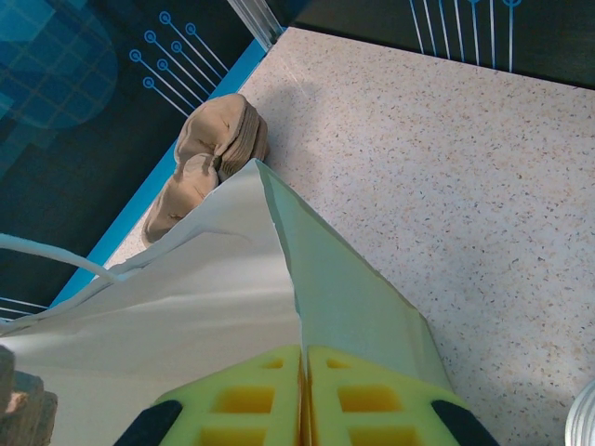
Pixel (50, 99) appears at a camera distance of 50.9 centimeters.
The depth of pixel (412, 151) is 40.2 centimeters.
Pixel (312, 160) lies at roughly 46.7 centimeters from the camera.
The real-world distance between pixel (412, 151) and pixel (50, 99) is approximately 49.8 centimeters.
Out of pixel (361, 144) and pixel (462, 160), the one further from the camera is pixel (361, 144).
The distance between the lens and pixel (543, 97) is 35.5 centimeters.
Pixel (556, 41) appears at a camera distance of 32.3 centimeters.
